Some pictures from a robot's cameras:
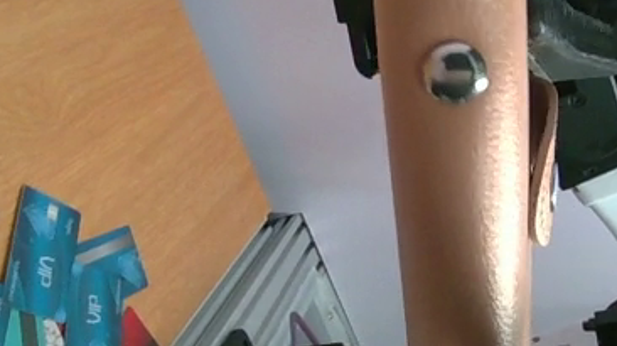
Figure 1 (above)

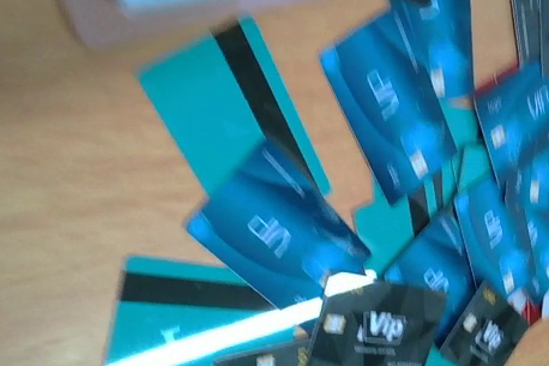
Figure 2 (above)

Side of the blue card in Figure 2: right.
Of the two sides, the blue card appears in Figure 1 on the left.
